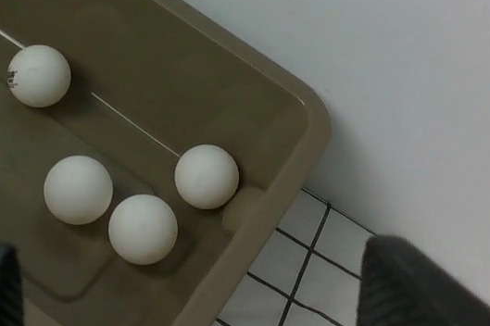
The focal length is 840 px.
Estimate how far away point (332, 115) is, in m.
0.532
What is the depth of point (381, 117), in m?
0.515
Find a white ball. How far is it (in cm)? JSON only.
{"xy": [141, 218], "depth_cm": 47.9}
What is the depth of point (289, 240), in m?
0.551
